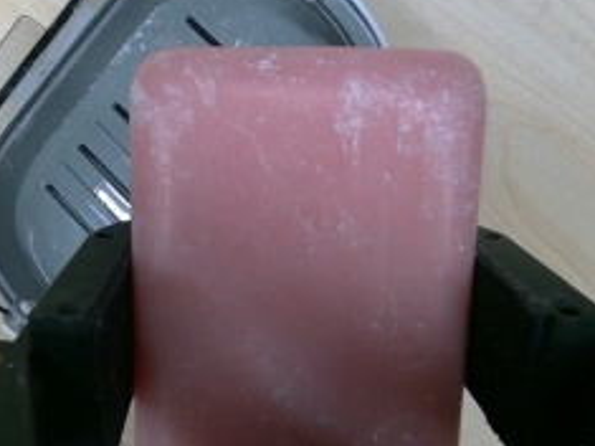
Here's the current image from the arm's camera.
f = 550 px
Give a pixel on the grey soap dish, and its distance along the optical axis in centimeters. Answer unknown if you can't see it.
51,160, 15.8 centimetres
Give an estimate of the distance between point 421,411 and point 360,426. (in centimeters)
~0.9 centimetres.
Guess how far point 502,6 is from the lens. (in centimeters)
~19.2 centimetres.
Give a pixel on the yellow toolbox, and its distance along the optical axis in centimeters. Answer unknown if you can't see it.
unknown
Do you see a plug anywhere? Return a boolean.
False
